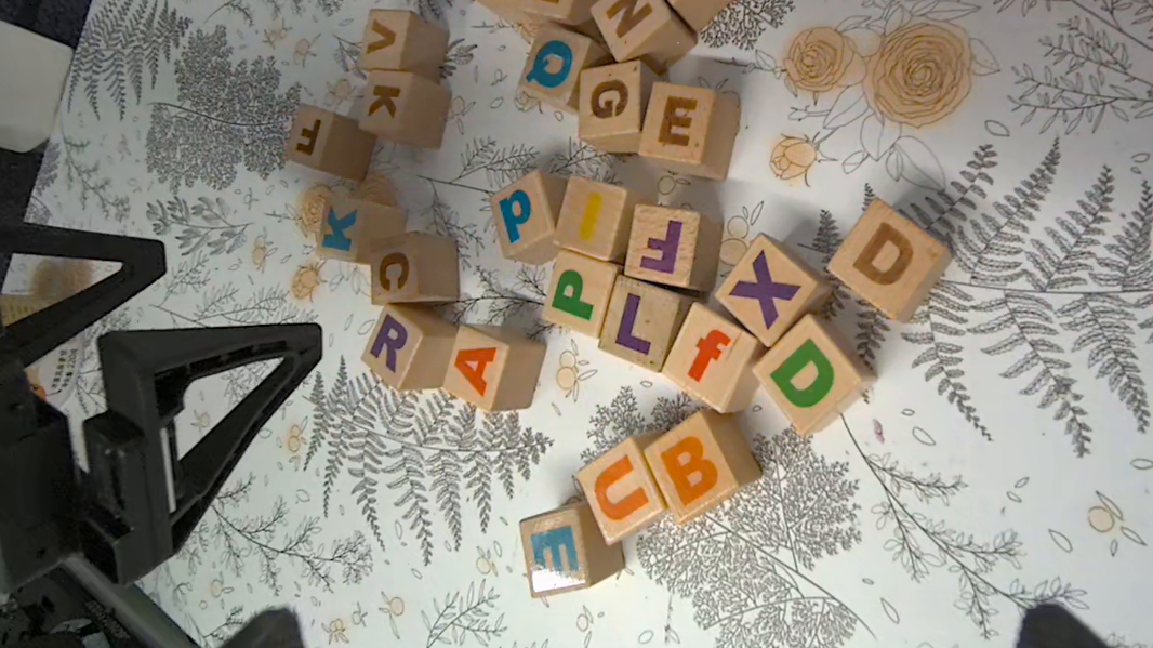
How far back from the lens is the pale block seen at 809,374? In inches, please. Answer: 10.2in
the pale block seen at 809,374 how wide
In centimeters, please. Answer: 3.1cm
